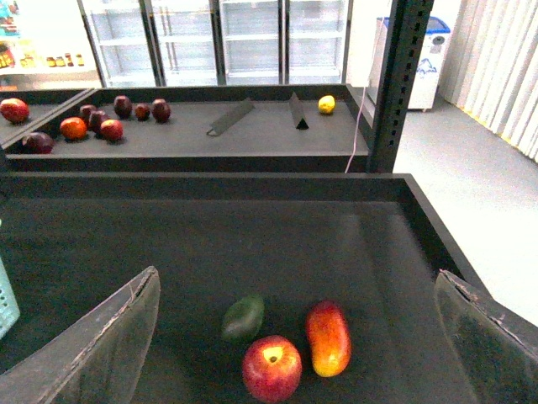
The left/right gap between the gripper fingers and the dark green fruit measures 1.8 inches left.
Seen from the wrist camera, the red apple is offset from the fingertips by 0.2 inches left.
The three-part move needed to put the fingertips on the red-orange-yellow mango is 3.0 inches right, 13.3 inches down and 9.8 inches forward.
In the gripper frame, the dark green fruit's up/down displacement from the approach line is 13.3 inches down.
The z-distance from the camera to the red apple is 17.2 inches.
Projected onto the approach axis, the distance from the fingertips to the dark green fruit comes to 11.2 inches.
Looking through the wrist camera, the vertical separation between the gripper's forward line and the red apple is 13.1 inches down.
